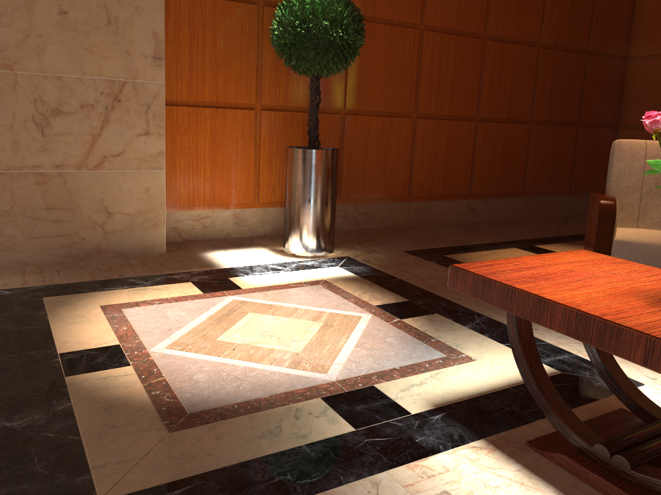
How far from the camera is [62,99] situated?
3581 millimetres

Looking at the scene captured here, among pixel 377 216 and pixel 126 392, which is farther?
pixel 377 216

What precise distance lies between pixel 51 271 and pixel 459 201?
392cm

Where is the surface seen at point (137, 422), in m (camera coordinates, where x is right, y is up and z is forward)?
(-0.63, -0.65, 1.88)

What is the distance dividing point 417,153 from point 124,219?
2.82 metres

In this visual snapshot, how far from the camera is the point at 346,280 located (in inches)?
143

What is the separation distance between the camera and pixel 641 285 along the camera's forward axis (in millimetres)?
1827

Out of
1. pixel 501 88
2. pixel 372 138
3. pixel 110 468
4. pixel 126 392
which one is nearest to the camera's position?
pixel 110 468

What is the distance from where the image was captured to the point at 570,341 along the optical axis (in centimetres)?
278

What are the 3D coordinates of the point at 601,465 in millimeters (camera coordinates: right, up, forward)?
(794, -706, 1674)

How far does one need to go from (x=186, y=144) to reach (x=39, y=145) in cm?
107

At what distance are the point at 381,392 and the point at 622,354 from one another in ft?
3.13

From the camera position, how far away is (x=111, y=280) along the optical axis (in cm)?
340

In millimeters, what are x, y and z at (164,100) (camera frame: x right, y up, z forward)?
(-1132, 849, 3896)

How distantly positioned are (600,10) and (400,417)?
6.09 m

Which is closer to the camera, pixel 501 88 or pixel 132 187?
pixel 132 187

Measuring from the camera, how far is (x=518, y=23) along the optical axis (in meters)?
5.84

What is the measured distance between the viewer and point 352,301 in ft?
10.6

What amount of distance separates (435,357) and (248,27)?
10.0 ft

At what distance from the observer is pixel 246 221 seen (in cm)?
476

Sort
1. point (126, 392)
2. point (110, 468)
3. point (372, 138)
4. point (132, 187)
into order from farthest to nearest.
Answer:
point (372, 138)
point (132, 187)
point (126, 392)
point (110, 468)

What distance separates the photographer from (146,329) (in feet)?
8.78

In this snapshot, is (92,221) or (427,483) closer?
(427,483)
